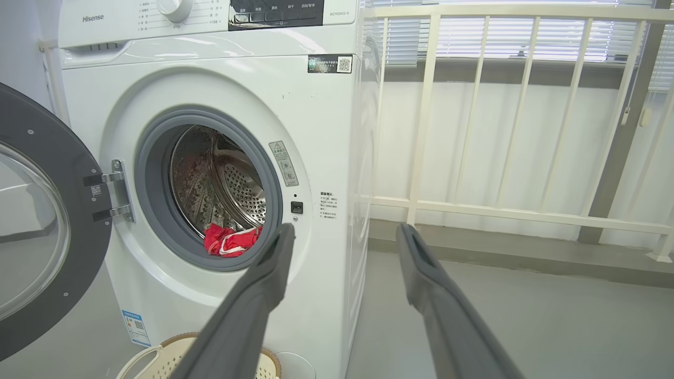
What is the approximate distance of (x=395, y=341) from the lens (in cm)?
77.9

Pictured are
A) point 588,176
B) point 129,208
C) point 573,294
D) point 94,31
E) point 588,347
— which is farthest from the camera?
point 588,176

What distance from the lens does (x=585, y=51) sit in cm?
97.1

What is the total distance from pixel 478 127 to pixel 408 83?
39.2cm

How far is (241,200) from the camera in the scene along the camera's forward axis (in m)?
0.923

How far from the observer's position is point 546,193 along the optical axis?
3.816ft

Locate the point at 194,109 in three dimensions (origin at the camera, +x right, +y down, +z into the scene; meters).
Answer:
(-0.255, -0.181, 0.459)

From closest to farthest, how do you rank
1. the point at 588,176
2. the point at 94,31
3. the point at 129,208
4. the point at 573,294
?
1. the point at 94,31
2. the point at 129,208
3. the point at 573,294
4. the point at 588,176

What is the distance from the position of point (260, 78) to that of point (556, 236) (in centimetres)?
161.3

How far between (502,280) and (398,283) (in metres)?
0.458

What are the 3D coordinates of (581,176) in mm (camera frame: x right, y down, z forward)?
(1159, -161, 1176)

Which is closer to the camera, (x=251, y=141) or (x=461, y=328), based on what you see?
(x=461, y=328)

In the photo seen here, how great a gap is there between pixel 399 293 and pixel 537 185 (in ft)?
2.871

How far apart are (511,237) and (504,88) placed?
0.743m

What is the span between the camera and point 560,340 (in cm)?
77.5

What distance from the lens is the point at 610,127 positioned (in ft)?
3.490

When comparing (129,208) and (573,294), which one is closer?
(129,208)

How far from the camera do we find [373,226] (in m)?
1.441

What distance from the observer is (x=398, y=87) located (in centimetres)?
124.4

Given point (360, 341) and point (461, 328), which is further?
point (360, 341)

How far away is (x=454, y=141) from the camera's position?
1260mm

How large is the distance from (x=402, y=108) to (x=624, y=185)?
1.108 metres

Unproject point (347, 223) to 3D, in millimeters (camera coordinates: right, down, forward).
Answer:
(20, 23, 450)
